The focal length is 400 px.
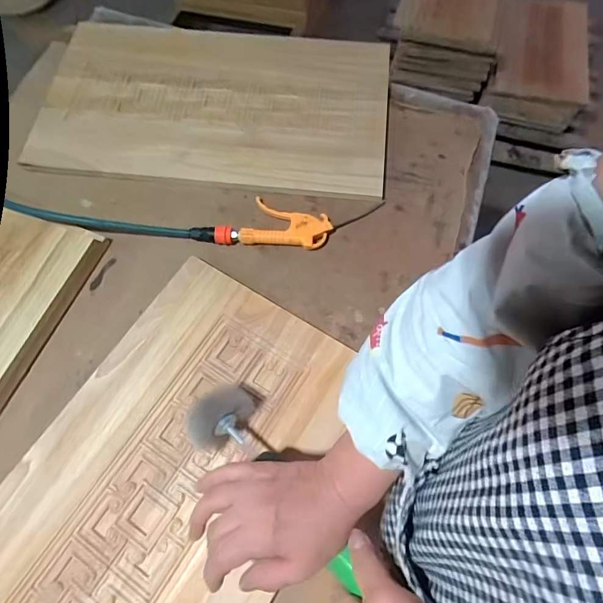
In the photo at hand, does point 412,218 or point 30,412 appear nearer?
point 30,412

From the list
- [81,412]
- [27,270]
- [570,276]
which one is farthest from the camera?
[27,270]

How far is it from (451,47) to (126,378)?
4.356 ft

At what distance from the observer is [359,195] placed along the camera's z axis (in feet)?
1.967

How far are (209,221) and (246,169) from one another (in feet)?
0.321

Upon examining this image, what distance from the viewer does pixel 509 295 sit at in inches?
8.92

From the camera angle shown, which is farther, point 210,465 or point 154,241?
point 154,241

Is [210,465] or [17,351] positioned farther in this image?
[17,351]

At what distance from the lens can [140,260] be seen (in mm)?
585

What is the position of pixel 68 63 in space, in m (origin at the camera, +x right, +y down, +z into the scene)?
(-0.401, -0.409, 0.683)

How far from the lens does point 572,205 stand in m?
0.203

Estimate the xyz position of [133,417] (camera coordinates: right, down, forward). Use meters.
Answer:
(-0.204, 0.140, 0.482)

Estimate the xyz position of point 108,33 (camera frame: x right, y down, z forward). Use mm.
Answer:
(-343, -476, 707)

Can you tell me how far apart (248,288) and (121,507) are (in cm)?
30.0

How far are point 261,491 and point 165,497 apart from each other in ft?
0.563

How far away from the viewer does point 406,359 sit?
290 mm

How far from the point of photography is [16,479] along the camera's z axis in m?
0.458

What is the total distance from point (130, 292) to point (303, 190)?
0.295m

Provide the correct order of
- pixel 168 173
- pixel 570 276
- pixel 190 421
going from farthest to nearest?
pixel 168 173, pixel 190 421, pixel 570 276

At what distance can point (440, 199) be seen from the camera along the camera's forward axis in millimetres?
601

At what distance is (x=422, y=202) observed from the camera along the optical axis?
60.2 centimetres

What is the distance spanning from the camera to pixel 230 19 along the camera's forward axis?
1720 mm

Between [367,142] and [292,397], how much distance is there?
1.348ft
